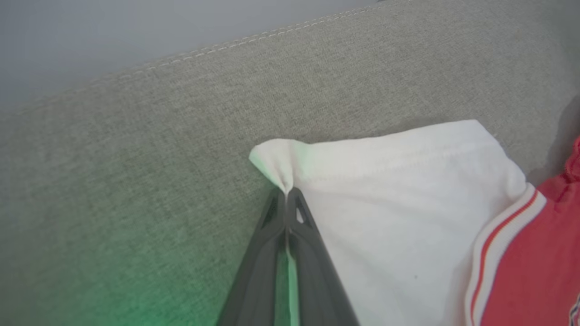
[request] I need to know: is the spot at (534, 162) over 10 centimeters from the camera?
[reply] Yes
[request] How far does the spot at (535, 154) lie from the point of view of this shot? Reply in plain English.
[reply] Somewhere near 15.9 centimeters.
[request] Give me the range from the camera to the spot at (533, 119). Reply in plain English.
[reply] About 16.6 centimeters.
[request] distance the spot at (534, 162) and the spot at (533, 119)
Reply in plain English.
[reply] It comes to 3.6 centimeters.
